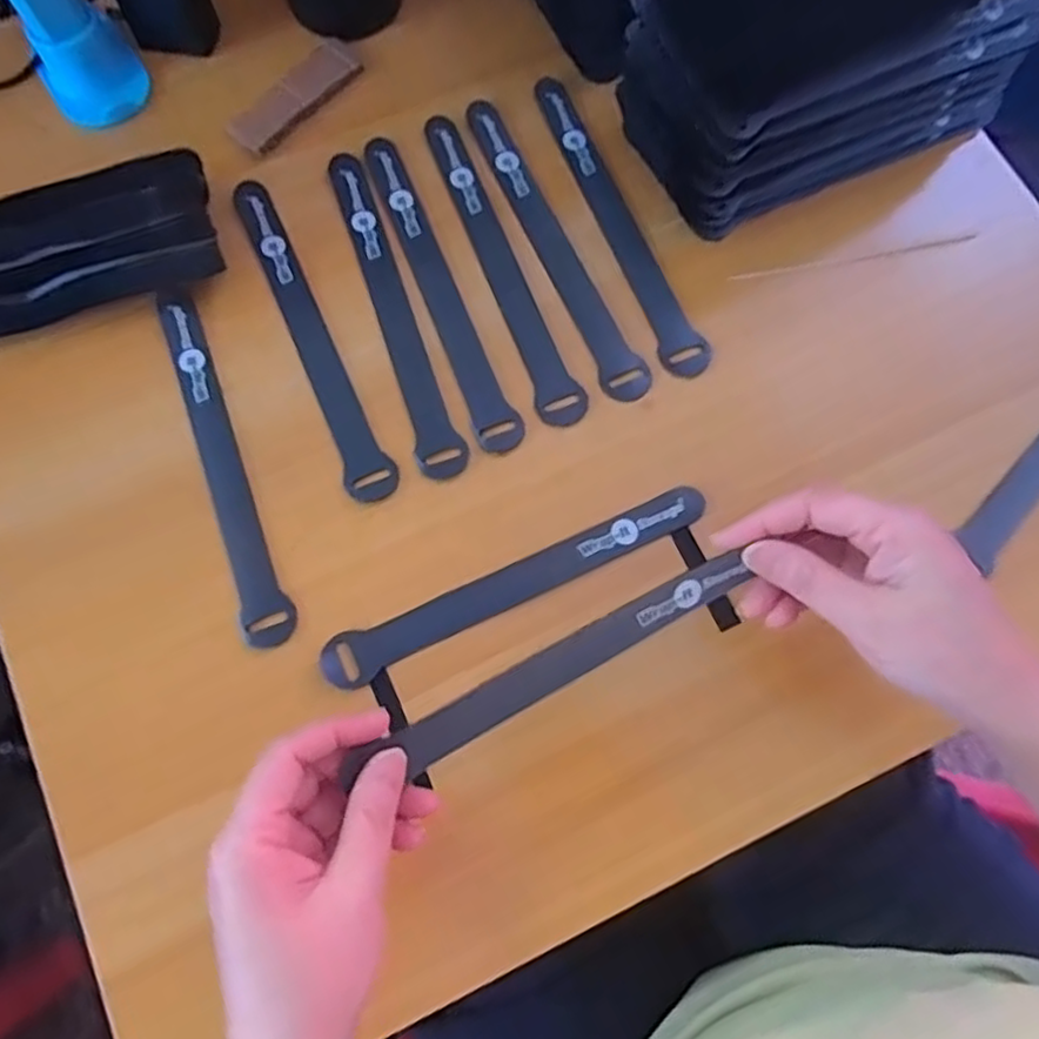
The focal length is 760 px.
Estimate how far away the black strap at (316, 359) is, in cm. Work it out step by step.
Opposite edges: (234, 189), (380, 499)
Physical size ≈ 18.0 cm
Size in the image = √((380 − 234)² + (499 − 189)²) = 343 px
Distance = focal length × physical size ÷ size in the image = 760 × 18.0 ÷ 343 = 39.9 cm
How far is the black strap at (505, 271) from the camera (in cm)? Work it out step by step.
Opposite edges: (427, 121), (574, 424)
Physical size ≈ 18.1 cm
Size in the image = √((574 − 427)² + (424 − 121)²) = 337 px
Distance = focal length × physical size ÷ size in the image = 760 × 18.1 ÷ 337 = 40.8 cm
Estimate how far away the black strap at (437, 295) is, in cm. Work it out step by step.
Opposite edges: (382, 138), (509, 450)
Physical size ≈ 17.9 cm
Size in the image = √((509 − 382)² + (450 − 138)²) = 337 px
Distance = focal length × physical size ÷ size in the image = 760 × 17.9 ÷ 337 = 40.4 cm
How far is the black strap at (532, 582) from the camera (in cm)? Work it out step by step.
Opposite edges: (321, 673), (697, 490)
Physical size ≈ 20.3 cm
Size in the image = √((697 − 321)² + (673 − 490)²) = 418 px
Distance = focal length × physical size ÷ size in the image = 760 × 20.3 ÷ 418 = 36.9 cm
